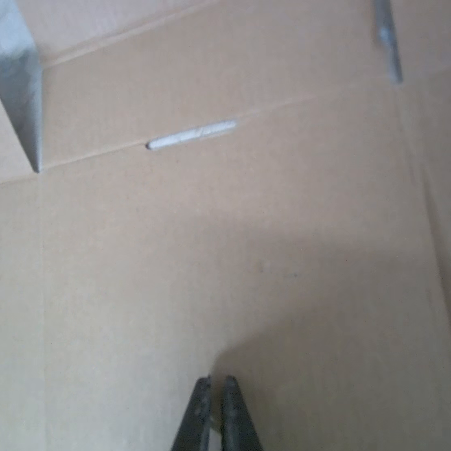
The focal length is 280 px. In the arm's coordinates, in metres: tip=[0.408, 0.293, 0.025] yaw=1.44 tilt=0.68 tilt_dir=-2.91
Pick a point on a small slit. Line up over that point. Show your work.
Small slit: pixel (191, 134)
Going straight down, the gripper lands at: (214, 395)
Gap right in the image ≈ -0.010 m
Gap up in the image ≈ 0.093 m
Image right, in the arm's axes = (cos(yaw), sin(yaw)) = (cos(1.44), sin(1.44)) = (0.130, 0.991)
Image up, in the arm's axes = (-sin(yaw), cos(yaw)) = (-0.991, 0.130)
Move = gap right × image right + gap up × image up = -0.010 × (0.130, 0.991) + 0.093 × (-0.991, 0.130) = (-0.093, 0.002) m
Target = tip + move = (0.408, 0.293) + (-0.093, 0.002) = (0.315, 0.295) m
Length of the move = √((-0.093)² + 0.002²) = 0.093 m
Already lined up (within 0.02 m)? 0.093 ≥ 0.02, so no
